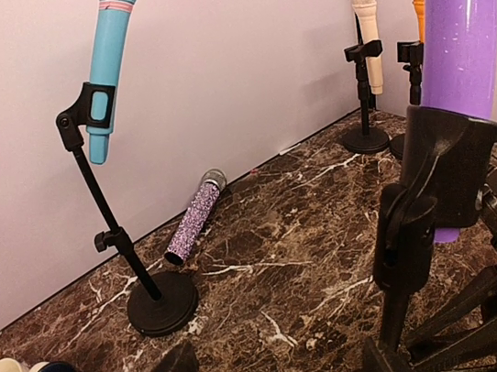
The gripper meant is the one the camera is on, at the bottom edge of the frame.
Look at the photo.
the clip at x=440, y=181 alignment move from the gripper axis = 2.3in to the right, 1.9in up
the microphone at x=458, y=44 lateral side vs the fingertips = Right
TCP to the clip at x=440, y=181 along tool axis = 1.3in
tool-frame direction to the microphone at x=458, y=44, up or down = Up
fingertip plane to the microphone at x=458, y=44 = 1.7in
